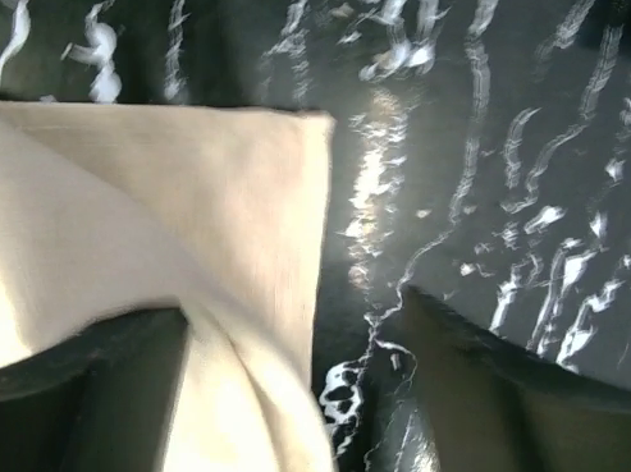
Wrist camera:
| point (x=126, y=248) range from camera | 173mm |
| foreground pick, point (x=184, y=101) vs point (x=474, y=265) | point (x=184, y=101) |
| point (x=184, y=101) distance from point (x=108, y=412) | 131mm |
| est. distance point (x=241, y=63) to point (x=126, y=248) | 82mm |
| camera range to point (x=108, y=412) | 86mm |
